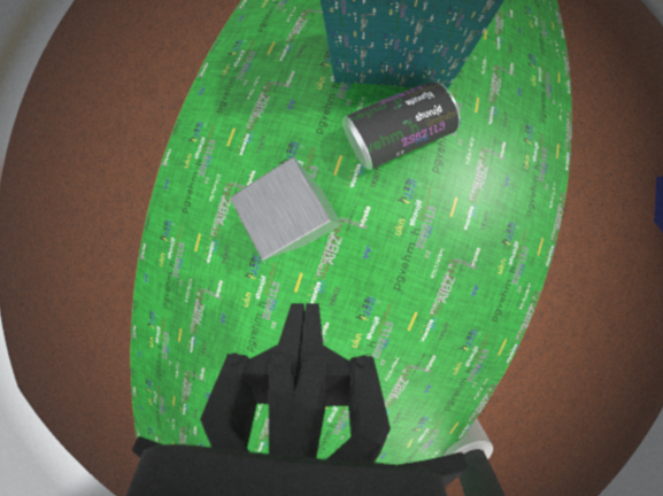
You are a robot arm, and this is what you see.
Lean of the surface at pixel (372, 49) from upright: 0 deg
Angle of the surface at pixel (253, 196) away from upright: 90 deg
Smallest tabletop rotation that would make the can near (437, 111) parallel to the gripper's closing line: 25 deg
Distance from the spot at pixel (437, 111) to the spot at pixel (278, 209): 20 centimetres
